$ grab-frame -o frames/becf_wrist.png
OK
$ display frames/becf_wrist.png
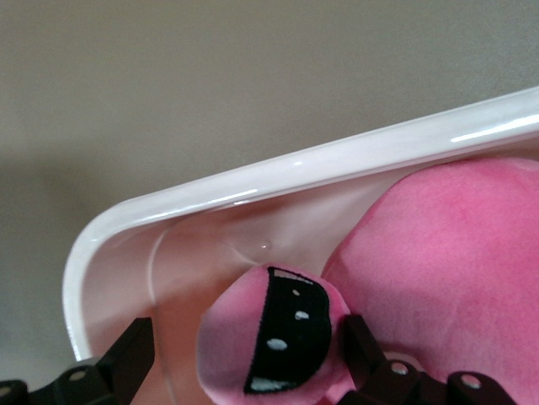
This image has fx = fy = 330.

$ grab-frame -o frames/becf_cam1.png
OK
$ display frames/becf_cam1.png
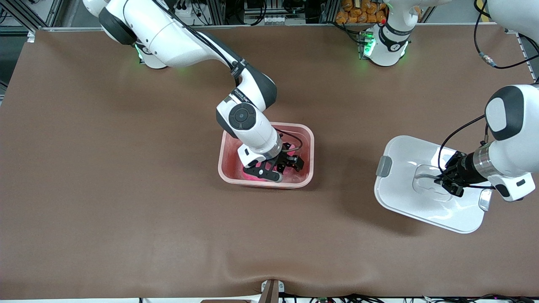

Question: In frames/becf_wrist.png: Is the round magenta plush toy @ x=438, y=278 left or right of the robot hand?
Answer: Right.

